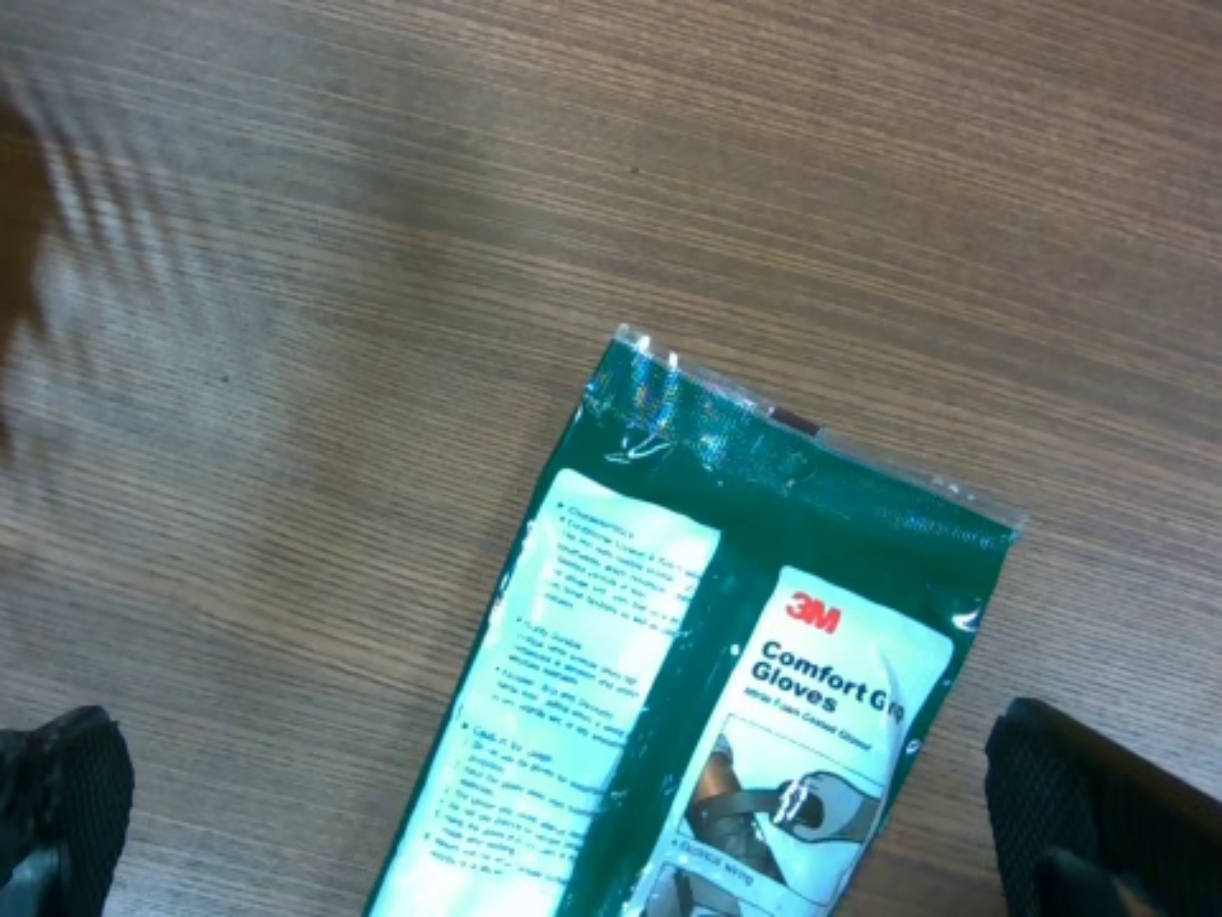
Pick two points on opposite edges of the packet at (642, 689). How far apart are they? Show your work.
Real size: about 13.0 cm
Endpoints: (488, 615), (886, 808)
Size in the image = sqrt((886 - 488)^2 + (808 - 615)^2) = 442 px
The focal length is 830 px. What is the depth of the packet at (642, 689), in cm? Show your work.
Distance from the camera = focal length * real size / size in the image = 830 * 13.0 / 442 = 24.4 cm
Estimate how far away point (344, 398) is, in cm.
25.3
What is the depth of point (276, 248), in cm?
25.4
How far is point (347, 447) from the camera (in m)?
0.25
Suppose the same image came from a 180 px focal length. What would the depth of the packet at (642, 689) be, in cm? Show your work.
Distance from the camera = focal length * real size / size in the image = 180 * 13.0 / 442 = 5.3 cm
